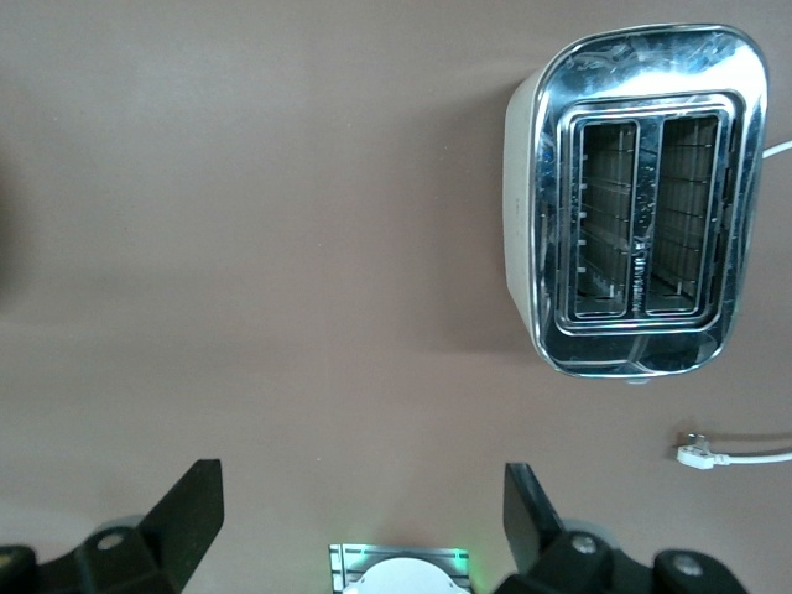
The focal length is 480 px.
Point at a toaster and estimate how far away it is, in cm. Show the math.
Position in the image: (639, 204)
Edge pixels: (647, 26), (647, 378)
Apparent size = 378 - 26 = 352 px
True size ≈ 24.8 cm
Distance from the camera = focal length · true size / apparent size = 480 · 24.8 / 352 = 33.8 cm
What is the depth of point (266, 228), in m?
0.546
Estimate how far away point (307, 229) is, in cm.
54.3
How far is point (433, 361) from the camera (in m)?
0.581
